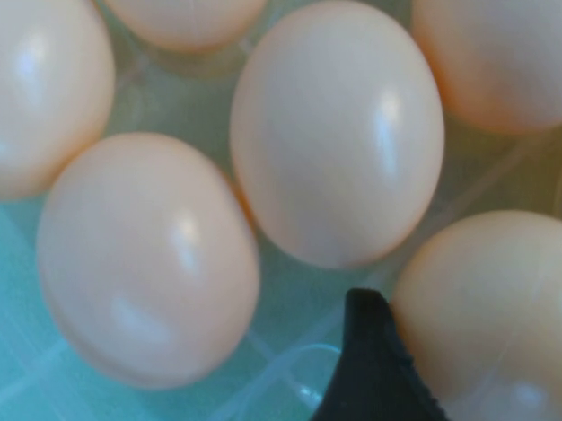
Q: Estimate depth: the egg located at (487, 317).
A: Around 9.8 centimetres
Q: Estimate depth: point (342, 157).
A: Around 9.7 centimetres
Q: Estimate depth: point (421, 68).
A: Around 10.2 centimetres
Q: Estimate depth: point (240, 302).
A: Around 11.1 centimetres
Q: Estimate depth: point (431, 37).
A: Around 10.6 centimetres
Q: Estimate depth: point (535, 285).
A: Around 9.8 centimetres
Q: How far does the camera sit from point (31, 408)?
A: Around 14.8 centimetres
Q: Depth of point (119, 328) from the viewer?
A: Around 10.3 centimetres
